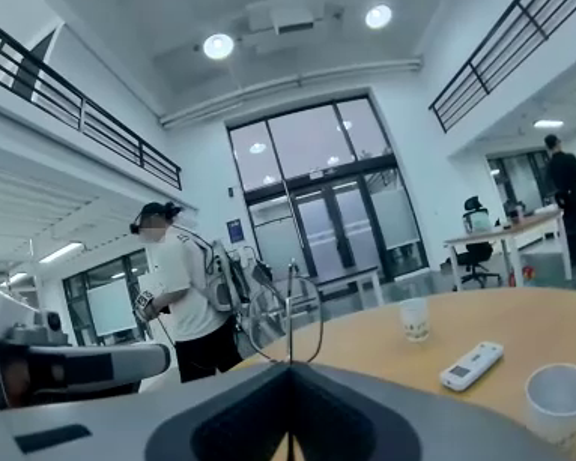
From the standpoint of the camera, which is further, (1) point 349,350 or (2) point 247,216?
(2) point 247,216

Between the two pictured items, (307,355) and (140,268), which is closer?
(307,355)

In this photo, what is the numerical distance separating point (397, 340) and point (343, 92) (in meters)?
5.584

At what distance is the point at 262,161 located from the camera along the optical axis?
4947 mm

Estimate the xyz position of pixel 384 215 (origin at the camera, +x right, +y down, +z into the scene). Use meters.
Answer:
(2.059, -0.347, 4.671)

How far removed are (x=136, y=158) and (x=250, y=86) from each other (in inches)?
109.45

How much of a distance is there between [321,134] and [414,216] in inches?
108.03

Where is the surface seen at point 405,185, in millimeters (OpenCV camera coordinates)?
(2526, -1013, 4602)

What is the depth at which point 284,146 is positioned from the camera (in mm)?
4968

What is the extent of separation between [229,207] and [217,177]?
73.0 centimetres

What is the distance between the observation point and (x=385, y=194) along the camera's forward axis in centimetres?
472.9

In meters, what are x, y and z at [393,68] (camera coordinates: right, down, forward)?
(2.407, -3.824, 4.485)

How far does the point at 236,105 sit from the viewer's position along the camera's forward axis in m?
4.683

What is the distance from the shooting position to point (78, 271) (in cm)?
464.3

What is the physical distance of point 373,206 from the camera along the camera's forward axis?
470.7 cm

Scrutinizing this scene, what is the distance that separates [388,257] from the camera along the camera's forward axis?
4544mm

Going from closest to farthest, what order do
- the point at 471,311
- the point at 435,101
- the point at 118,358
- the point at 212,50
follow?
the point at 118,358 < the point at 471,311 < the point at 212,50 < the point at 435,101

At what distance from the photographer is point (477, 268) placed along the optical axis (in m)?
2.550

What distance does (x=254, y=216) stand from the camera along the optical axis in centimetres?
480.6

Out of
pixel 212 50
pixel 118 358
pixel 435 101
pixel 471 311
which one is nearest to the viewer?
pixel 118 358

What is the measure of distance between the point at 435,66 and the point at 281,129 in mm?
3681

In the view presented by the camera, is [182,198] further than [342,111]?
No

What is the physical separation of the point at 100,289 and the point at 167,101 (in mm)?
4925
